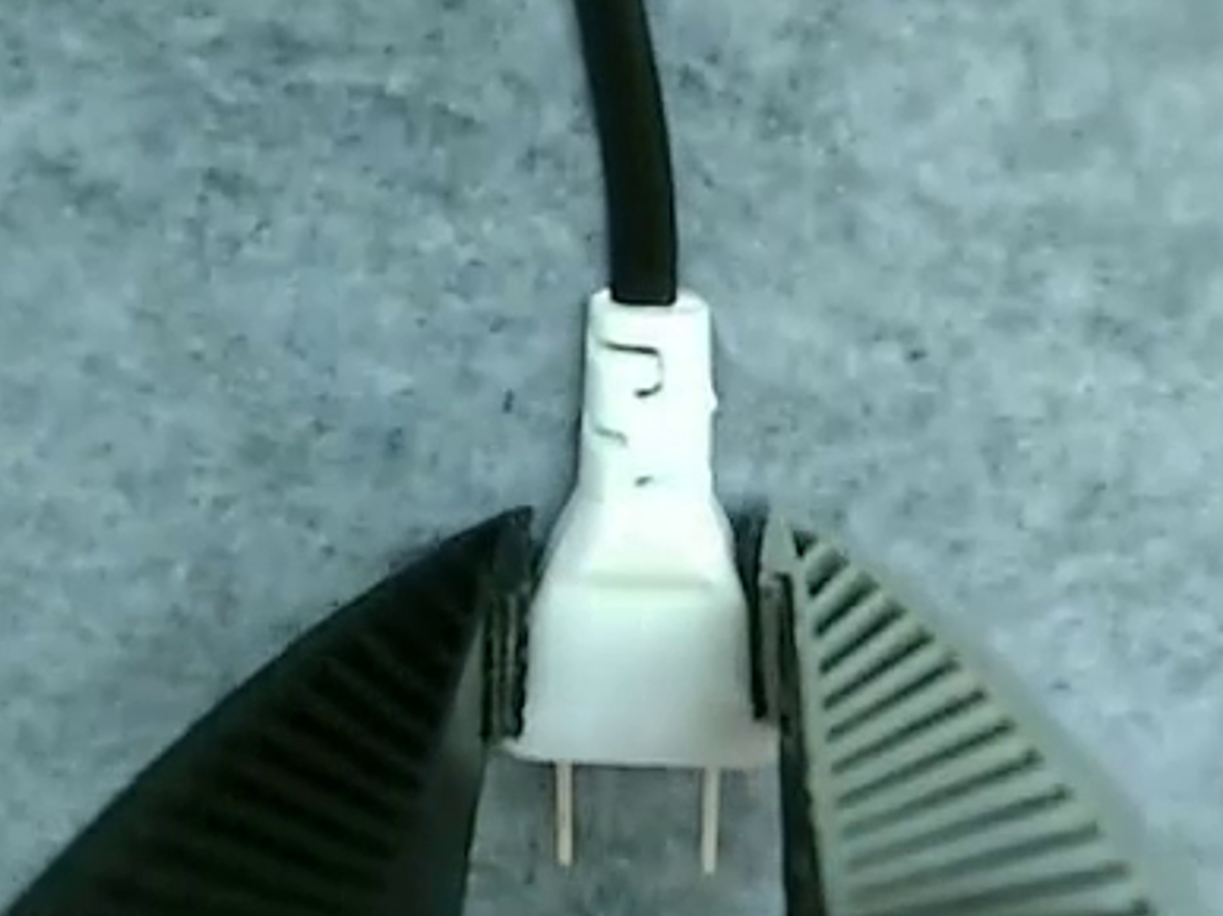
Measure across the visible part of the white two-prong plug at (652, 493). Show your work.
True span ≈ 4.1 cm
Endpoints: (640, 766), (661, 308)
Span in the image = √((661 - 640)² + (766 - 308)²) = 458 px
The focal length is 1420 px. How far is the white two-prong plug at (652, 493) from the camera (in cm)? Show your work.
Depth = focal length · true span / span in the image = 1420 · 4.1 / 458 = 12.7 cm
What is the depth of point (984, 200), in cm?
11.4
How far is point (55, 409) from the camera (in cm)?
12.2
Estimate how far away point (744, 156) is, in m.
0.113
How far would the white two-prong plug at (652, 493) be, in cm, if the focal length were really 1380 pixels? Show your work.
Depth = focal length · true span / span in the image = 1380 · 4.1 / 458 = 12.4 cm
